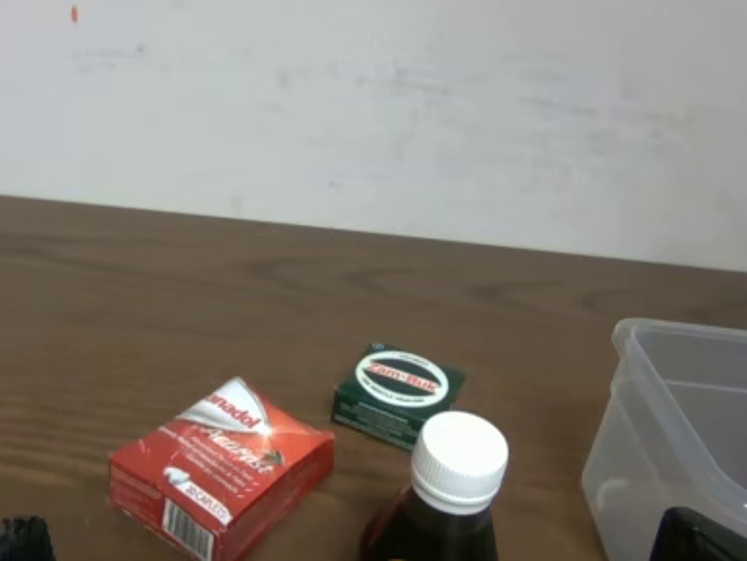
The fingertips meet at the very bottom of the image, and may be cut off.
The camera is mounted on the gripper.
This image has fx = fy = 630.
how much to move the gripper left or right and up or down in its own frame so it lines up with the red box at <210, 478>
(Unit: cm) To center the red box at <210, 478> on the tool axis, the gripper moves 5.7 cm left and 11.4 cm down.
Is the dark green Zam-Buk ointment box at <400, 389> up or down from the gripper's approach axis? Move the gripper down.
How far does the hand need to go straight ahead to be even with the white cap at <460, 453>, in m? 0.094 m along the approach axis.
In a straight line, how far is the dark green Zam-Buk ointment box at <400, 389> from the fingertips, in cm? 27.7 cm, roughly.
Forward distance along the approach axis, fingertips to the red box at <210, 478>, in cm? The red box at <210, 478>: 15.0 cm.
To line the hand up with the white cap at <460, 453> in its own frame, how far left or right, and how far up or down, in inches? It's 1.6 in right and 2.2 in down in the gripper's frame.
